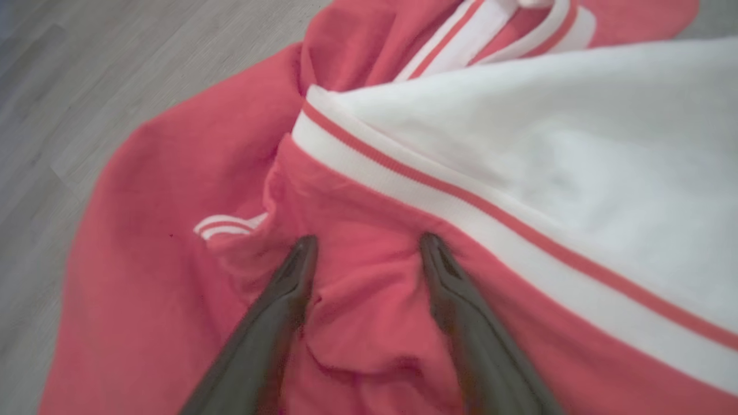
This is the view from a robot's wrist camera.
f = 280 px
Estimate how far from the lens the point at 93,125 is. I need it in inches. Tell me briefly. It's roughly 25.5 inches from the lens.
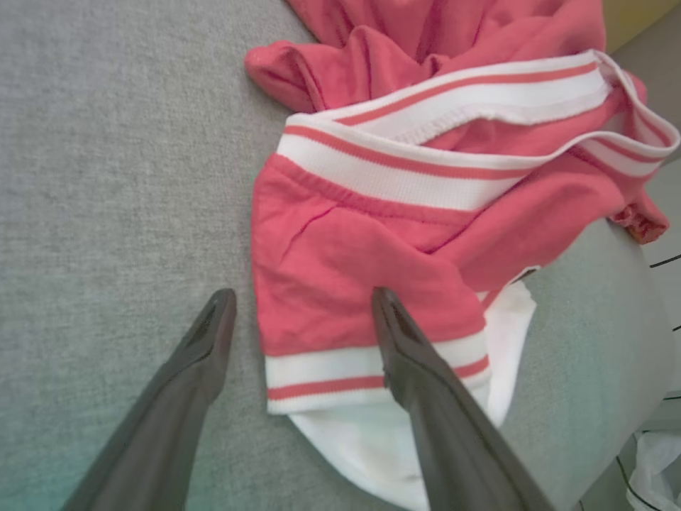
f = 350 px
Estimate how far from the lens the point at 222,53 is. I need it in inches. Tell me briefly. It's roughly 5.6 inches from the lens.
